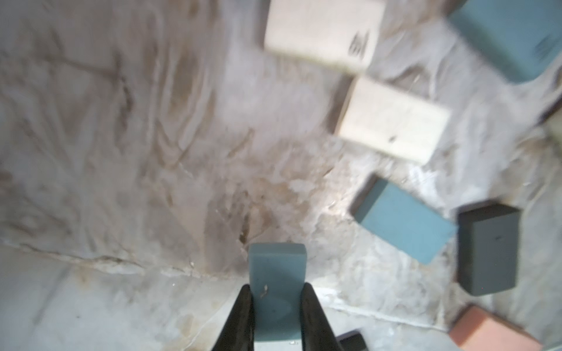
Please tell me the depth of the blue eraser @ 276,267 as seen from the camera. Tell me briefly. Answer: About 7.8 cm from the camera.
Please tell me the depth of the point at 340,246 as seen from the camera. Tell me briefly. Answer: About 11.0 cm from the camera.
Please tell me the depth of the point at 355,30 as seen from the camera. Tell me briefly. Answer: About 7.6 cm from the camera.
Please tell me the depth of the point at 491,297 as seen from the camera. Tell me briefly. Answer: About 11.9 cm from the camera.
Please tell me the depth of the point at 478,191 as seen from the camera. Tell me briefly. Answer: About 10.3 cm from the camera.
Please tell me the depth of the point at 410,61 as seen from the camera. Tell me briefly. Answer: About 8.7 cm from the camera.
